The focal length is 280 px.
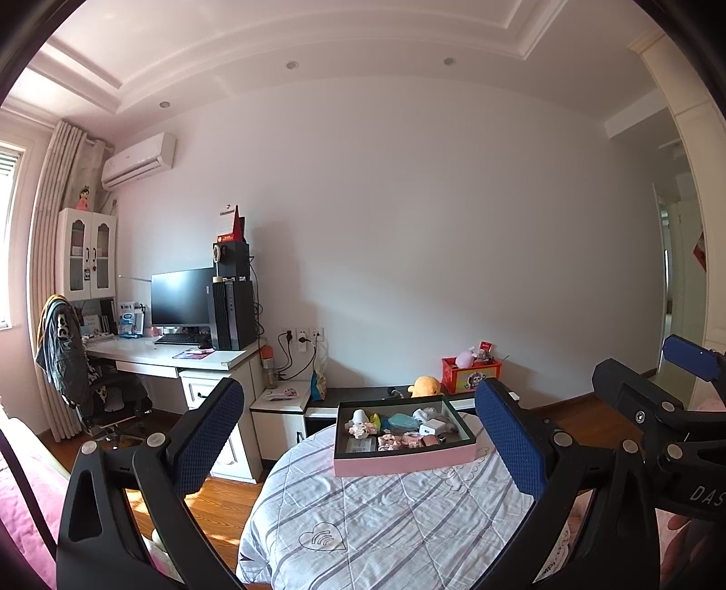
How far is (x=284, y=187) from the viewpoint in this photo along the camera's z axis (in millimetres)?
1611

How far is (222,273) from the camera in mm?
1349

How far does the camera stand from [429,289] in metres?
1.619

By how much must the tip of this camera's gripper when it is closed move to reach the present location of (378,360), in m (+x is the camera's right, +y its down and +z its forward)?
(0.127, 0.330, 1.511)

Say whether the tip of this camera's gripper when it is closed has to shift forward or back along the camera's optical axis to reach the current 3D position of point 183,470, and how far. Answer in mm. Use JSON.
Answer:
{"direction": "back", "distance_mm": 70}

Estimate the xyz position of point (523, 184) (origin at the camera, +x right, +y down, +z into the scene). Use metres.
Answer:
(1.158, -0.797, 1.578)

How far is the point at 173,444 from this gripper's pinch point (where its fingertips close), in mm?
88

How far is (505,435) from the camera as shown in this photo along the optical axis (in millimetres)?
80

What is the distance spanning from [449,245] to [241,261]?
47.62 inches

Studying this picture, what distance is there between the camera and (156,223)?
64.59 inches

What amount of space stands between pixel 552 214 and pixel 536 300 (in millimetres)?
643

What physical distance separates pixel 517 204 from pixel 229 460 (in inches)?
91.45

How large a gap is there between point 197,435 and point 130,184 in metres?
2.640

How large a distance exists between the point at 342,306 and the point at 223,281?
0.688m

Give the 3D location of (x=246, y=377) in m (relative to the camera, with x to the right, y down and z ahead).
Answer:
(-0.563, 0.398, 1.304)

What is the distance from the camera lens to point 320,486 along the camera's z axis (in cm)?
41.1

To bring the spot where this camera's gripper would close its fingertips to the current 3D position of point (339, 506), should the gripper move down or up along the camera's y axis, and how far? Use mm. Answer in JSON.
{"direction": "down", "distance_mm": 300}

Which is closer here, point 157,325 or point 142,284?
point 157,325

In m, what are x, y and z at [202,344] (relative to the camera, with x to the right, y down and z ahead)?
(-0.872, 0.257, 1.389)

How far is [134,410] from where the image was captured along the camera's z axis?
47.27 inches

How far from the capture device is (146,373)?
112.0 centimetres

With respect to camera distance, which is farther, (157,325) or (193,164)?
(193,164)

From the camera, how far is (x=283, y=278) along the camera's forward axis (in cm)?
163.1

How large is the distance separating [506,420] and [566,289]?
2.105 m
